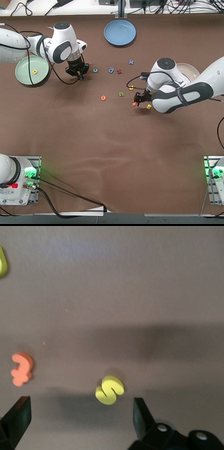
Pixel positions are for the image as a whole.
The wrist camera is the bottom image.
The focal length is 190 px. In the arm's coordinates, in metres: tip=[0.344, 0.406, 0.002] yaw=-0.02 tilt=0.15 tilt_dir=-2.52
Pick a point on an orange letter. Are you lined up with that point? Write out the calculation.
Orange letter: at (21, 369)
Spot straight below the gripper: (85, 395)
Error right in the picture ≈ -0.057 m
Error up in the picture ≈ 0.028 m
Picture right, in the arm's axes = (cos(yaw), sin(yaw)) = (cos(-0.02), sin(-0.02)) = (1.000, -0.020)
Picture up, in the arm's axes = (-sin(yaw), cos(yaw)) = (0.020, 1.000)
Move = error right × picture right + error up × picture up = -0.057 × (1.000, -0.020) + 0.028 × (0.020, 1.000) = (-0.056, 0.029) m
Goal = tip + move = (0.344, 0.406) + (-0.056, 0.029) = (0.288, 0.435) m
Length of the move = √((-0.056)² + 0.029²) = 0.063 m
Lined up (within 0.02 m)? 0.063 ≥ 0.02, so no
